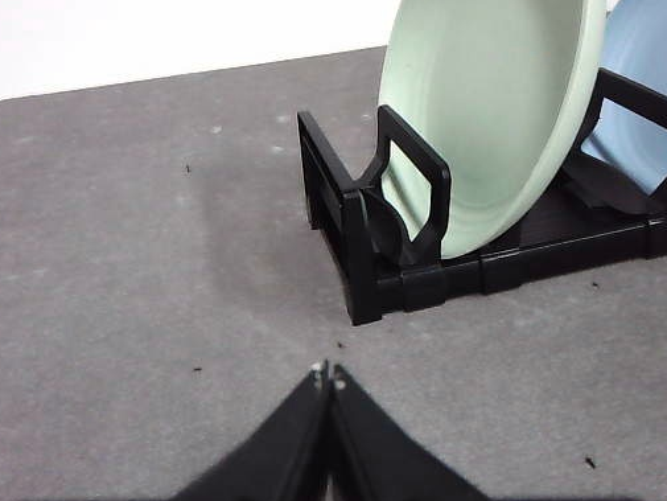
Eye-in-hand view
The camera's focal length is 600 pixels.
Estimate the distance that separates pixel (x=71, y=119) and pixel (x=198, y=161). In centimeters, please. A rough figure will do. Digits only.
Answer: 20
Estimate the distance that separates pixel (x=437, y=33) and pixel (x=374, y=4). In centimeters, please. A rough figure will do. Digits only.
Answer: 40
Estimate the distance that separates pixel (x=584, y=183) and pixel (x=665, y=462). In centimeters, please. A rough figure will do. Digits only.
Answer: 21
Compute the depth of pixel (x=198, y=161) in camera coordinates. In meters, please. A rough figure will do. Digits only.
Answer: 0.52
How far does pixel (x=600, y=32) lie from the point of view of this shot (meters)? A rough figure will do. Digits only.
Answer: 0.24
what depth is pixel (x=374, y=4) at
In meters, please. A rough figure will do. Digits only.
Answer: 0.76
